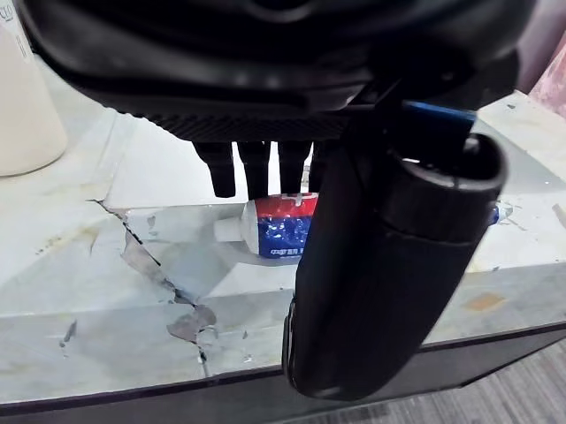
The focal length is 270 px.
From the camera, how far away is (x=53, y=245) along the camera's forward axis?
0.544ft

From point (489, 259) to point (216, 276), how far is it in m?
0.190

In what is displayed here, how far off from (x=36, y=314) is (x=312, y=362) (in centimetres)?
15.7

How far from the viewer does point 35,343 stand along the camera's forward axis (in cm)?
15.6

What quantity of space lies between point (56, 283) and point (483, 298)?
0.304m

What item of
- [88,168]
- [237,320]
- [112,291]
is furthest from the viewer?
[88,168]

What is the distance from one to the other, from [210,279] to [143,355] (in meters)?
0.089

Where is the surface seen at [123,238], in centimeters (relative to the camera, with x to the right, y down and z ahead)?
(-11.1, 0.9, 17.5)

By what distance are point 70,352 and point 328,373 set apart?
7.48 inches

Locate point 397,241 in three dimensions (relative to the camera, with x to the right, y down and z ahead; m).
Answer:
(0.016, 0.003, 0.041)

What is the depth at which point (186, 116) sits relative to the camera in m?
0.066

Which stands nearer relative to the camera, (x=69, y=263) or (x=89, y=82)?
(x=89, y=82)

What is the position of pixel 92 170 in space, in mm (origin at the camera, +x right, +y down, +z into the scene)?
(-163, -42, 217)

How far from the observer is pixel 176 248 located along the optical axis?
0.173m

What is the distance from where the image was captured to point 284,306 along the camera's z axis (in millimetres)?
178

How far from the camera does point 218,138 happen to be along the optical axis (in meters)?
0.083

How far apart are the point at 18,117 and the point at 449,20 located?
25.9cm

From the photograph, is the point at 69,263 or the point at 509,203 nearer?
the point at 69,263

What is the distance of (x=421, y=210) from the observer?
1.52 inches

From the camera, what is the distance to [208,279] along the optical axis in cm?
16.1

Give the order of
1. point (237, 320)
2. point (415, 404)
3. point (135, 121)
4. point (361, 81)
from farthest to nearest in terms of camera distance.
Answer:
point (415, 404) → point (135, 121) → point (237, 320) → point (361, 81)

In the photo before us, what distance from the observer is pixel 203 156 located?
12.0 cm

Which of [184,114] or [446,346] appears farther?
[446,346]
